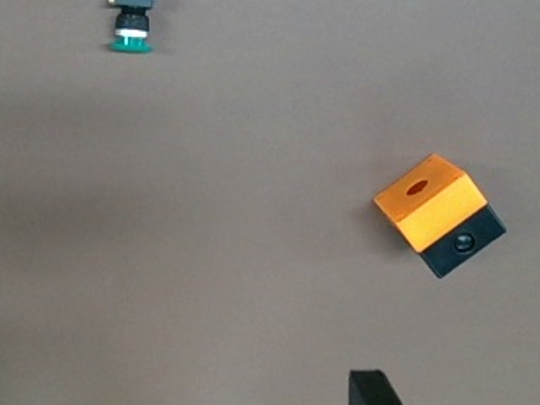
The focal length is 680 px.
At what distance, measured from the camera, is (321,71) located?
612 mm

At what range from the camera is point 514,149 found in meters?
0.656

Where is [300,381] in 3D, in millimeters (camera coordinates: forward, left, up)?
(706, -29, -178)

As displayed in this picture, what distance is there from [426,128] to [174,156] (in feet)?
0.768

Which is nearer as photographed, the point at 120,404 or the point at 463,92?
the point at 463,92

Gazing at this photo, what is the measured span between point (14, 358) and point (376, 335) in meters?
0.357

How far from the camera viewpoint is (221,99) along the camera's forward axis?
1.999 feet

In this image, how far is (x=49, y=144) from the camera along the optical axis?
0.602 metres

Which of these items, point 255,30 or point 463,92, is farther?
point 463,92

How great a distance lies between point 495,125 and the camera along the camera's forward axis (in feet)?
2.122

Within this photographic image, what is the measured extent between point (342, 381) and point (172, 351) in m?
0.174

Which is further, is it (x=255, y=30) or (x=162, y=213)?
(x=162, y=213)

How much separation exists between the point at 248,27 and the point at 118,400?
1.283 feet

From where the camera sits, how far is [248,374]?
697 mm

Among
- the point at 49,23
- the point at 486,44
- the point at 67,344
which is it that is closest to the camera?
the point at 49,23

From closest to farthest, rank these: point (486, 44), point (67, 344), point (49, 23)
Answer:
point (49, 23)
point (486, 44)
point (67, 344)

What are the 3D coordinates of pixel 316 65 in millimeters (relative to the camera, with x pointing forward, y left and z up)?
(610, -41, 123)

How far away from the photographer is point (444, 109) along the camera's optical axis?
637 millimetres

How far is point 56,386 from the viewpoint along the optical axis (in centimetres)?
67.7

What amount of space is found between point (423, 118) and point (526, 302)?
0.715 ft

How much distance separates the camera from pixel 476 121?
0.644 metres

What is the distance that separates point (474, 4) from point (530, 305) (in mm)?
302

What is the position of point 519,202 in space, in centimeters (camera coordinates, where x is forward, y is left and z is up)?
(67.3, -23.5, 0.2)
